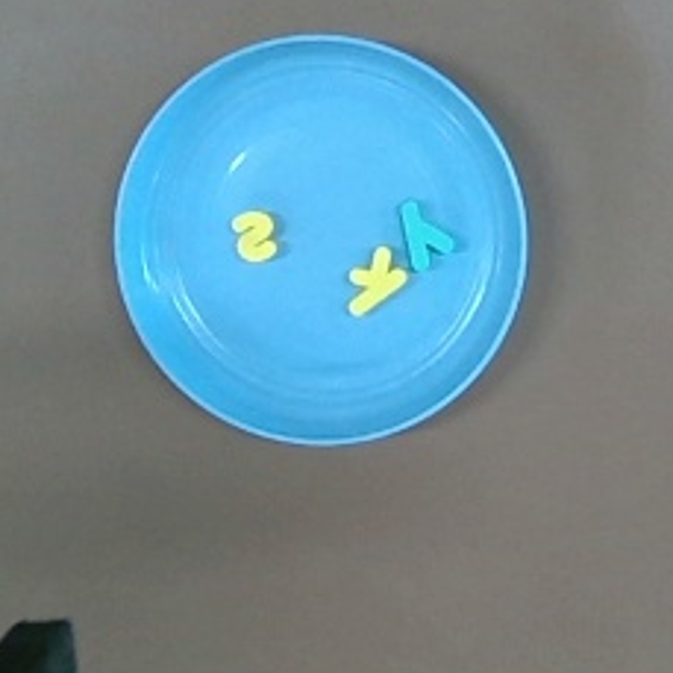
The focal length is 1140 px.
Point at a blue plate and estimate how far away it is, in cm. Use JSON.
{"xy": [310, 133], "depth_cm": 55.8}
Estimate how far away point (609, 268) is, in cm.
56.9
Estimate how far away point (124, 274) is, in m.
0.543
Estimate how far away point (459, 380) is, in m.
0.552
